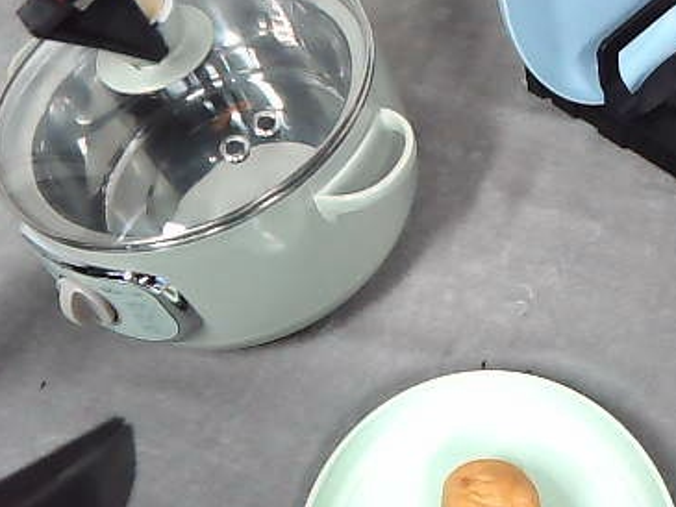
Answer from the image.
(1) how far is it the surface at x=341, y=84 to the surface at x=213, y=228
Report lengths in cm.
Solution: 15.6
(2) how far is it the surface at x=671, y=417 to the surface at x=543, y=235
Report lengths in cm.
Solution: 14.6
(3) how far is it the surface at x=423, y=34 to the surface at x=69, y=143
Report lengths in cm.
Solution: 29.2
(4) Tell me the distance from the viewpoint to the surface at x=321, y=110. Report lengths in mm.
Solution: 597
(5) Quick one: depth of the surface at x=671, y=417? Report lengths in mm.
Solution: 458
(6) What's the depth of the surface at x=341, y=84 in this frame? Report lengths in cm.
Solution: 55.0
